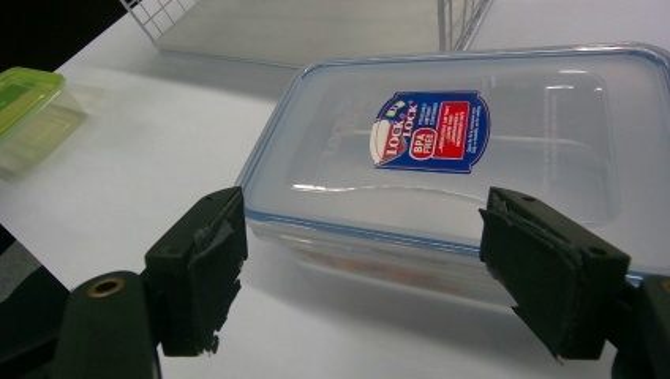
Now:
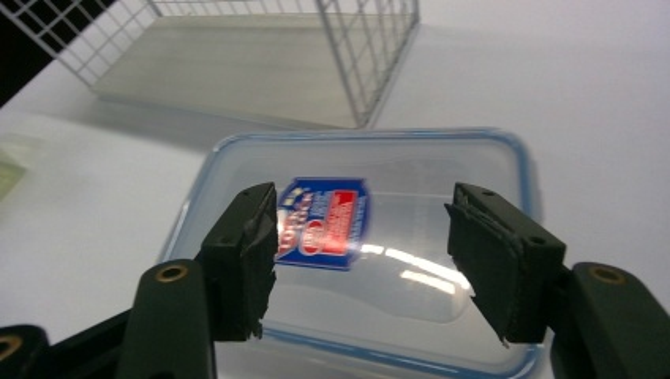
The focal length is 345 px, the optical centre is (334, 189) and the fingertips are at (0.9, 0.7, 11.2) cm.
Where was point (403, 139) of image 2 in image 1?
[518, 57]
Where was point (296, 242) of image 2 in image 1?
[403, 148]
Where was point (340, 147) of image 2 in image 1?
[447, 63]
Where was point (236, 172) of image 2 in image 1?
[326, 93]
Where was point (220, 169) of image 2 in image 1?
[304, 94]
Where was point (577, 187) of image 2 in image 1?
out of view
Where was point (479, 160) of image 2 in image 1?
[613, 74]
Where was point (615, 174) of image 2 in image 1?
out of view
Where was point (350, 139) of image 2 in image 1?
[452, 60]
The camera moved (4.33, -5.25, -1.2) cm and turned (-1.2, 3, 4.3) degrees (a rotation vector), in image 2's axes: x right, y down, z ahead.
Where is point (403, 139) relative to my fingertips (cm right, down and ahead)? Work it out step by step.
In image 1: (518, 57)
Lens distortion: small
With the camera's turn undone = (518, 57) rotated by (1.2, -3, -4.3) degrees = (486, 40)
Disparity in y = 40 - 139 = -99 px
Pixels from centre = 40 - 189 = -149 px
Depth = (focal length × move down - pixels from centre × move ahead) / disparity = (345 × (-5.25) - (-149) × (-1.2)) / (-99) = (-1811.25 - 178.8) / (-99) = -1990.05 / (-99) = 20.1 cm
Right of the camera = (x - centre x) × depth / focal length = (403 - 334) × 20.1 / 345 = 4.0 cm
Down from the camera = (y - centre y) × depth / focal length = (139 - 189) × 20.1 / 345 = -2.9 cm
From the fingertips = (right, down, depth) - fingertips = (4.0, -2.9, 20.1) - (0.9, 0.7, 11.2) = (3.1, -3.6, 8.9) cm
Between the fingers? no
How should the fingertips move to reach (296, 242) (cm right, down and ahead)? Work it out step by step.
In image 1: (403, 148)
Lens distortion: small
With the camera's turn undone = (403, 148) rotated by (1.2, -3, -4.3) degrees = (381, 137)
Disparity in y = 137 - 242 = -105 px
Pixels from centre = 137 - 189 = -52 px
Depth = (focal length × move down - pixels from centre × move ahead) / disparity = (345 × (-5.25) - (-52) × (-1.2)) / (-105) = (-1811.25 - 62.4) / (-105) = -1873.65 / (-105) = 17.8 cm
Right of the camera = (x - centre x) × depth / focal length = (296 - 334) × 17.8 / 345 = -2.0 cm
Down from the camera = (y - centre y) × depth / focal length = (242 - 189) × 17.8 / 345 = 2.7 cm
From the fingertips = (right, down, depth) - fingertips = (-2.0, 2.7, 17.8) - (0.9, 0.7, 11.2) = (-2.9, 2.0, 6.6) cm
Between the fingers? no
